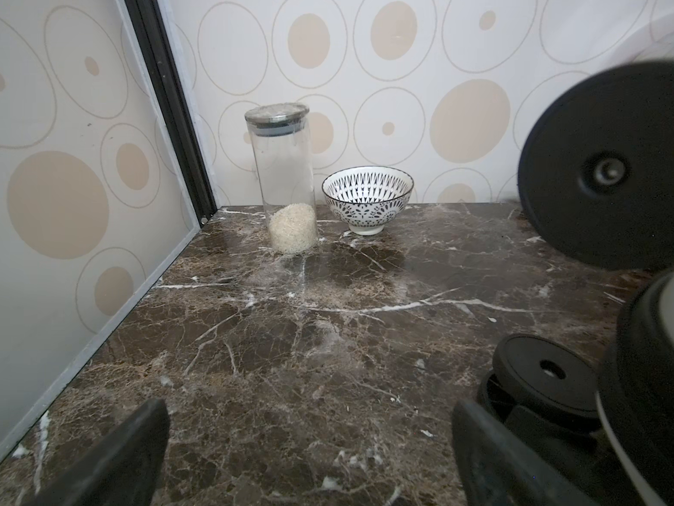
In this image, which is closer: pixel 419,81 or pixel 126,485? Answer in a sentence.
Answer: It looks like pixel 126,485 is nearer.
Looking at this photo, would you say pixel 84,463 is nearer to the camera than pixel 276,75? Answer yes or no.
Answer: yes
Tell me how far into the scene pixel 67,399 sits, measured from the camera. Tell me briefly.
Answer: 21.6 cm from the camera.
If I'm looking through this camera, how far away is pixel 140,12? Tell me briefly.
Answer: Looks like 35.5 cm.
Camera-to-pixel 154,52 range? Answer in a sentence.
Answer: I'd estimate 37.9 cm.
